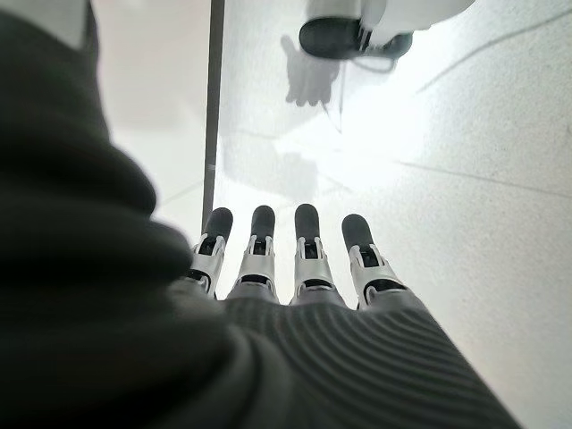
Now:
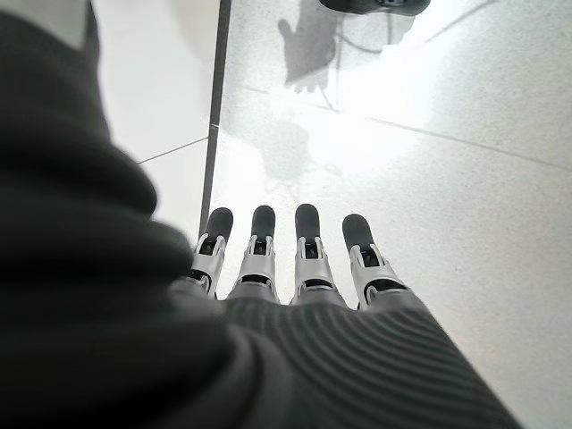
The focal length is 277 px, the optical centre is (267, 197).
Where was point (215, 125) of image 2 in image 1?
[212, 165]
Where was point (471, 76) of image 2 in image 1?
[458, 111]
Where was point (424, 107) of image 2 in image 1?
[414, 142]
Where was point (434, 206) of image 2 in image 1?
[435, 237]
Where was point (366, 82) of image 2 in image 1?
[355, 121]
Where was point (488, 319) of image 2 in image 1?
[502, 351]
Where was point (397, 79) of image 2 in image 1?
[385, 117]
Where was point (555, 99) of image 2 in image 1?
[547, 129]
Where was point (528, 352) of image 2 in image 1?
[547, 383]
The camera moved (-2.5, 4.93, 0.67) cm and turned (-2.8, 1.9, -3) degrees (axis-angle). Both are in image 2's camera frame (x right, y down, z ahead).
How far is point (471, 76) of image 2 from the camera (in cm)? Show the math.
Same point in image 1: (458, 111)
Lens distortion: too large to triangulate
Estimated depth ~ 47.0 cm
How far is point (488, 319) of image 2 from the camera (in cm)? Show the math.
Same point in image 1: (502, 351)
Lens distortion: too large to triangulate
Estimated depth ~ 61.0 cm
